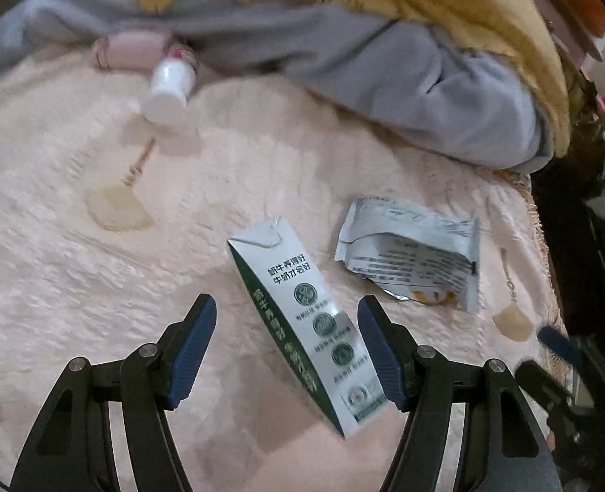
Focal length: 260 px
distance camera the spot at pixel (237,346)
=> 15.1 cm
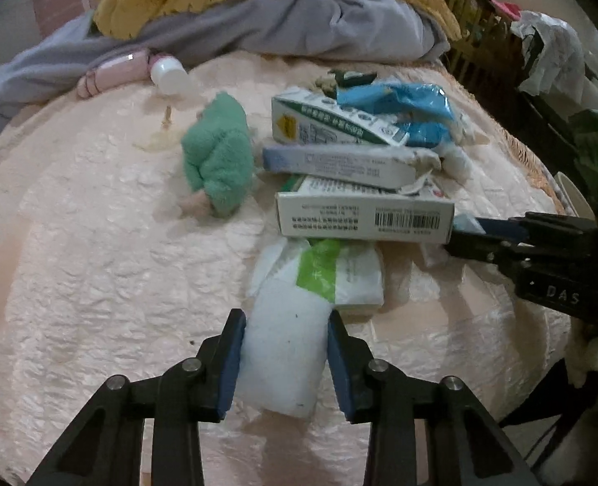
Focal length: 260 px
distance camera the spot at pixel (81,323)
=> 12.3 cm
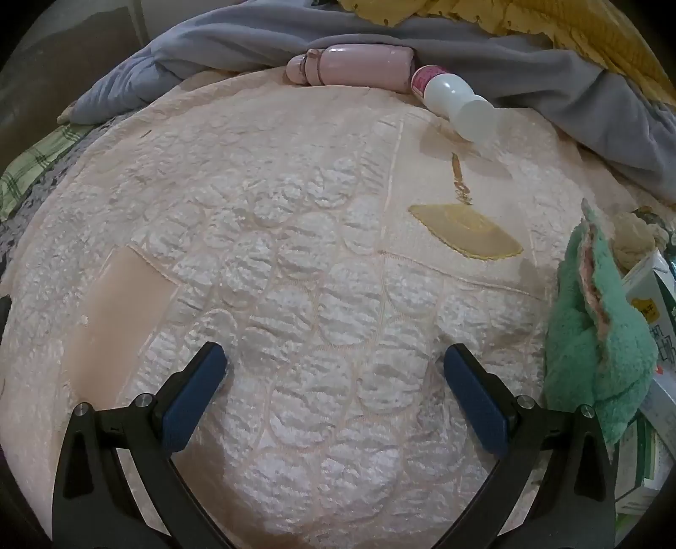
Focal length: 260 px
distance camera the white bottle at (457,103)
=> 15.1 cm
